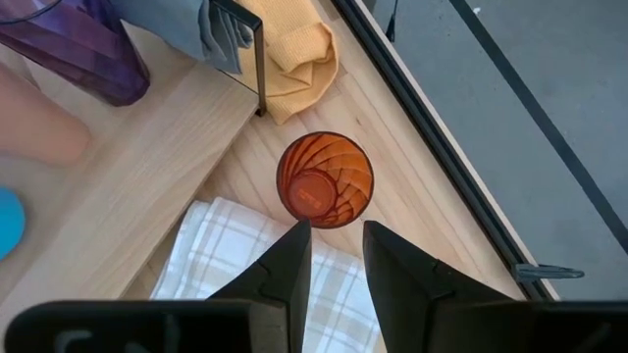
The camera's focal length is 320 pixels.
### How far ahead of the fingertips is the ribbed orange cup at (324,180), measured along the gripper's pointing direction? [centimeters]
27.4

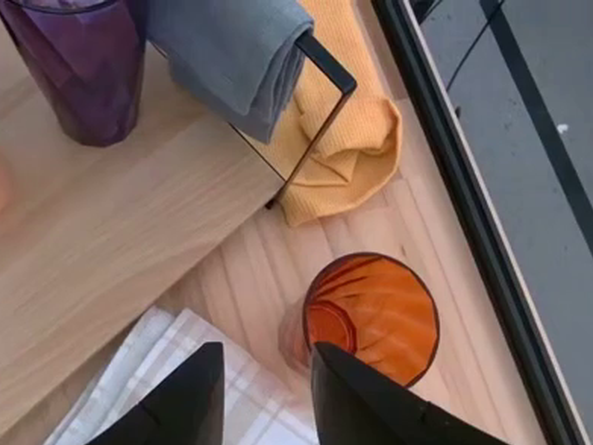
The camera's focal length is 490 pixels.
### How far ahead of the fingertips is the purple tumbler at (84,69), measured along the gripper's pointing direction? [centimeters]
19.6

